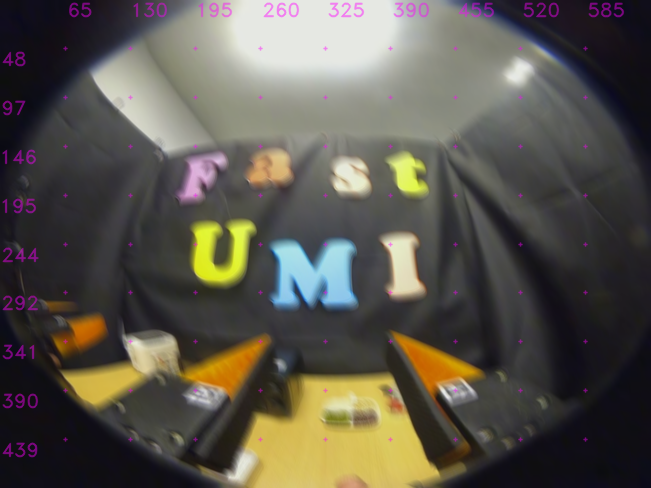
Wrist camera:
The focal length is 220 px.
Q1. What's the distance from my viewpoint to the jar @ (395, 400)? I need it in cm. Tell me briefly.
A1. It's about 37.7 centimetres away.

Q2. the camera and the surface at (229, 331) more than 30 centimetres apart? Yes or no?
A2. Yes

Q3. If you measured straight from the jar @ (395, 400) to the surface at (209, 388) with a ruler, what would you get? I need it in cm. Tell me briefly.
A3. Looks like 52.4 centimetres.

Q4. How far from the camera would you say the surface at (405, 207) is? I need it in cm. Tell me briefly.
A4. 94.5 centimetres.

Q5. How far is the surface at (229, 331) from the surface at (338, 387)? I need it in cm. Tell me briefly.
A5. ~51.0 centimetres

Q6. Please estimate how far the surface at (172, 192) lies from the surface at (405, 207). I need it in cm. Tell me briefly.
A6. 125.9 centimetres

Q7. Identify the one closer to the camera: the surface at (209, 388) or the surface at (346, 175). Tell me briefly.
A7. The surface at (209, 388).

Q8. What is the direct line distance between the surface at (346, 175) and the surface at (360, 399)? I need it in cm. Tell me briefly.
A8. Estimated: 104.9 centimetres.

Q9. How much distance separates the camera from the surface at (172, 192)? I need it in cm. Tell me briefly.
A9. Roughly 100.2 centimetres.

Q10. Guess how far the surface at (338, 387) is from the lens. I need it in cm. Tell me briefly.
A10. Approximately 60.3 centimetres.

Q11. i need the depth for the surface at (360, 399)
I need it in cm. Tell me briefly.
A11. Roughly 50.2 centimetres.

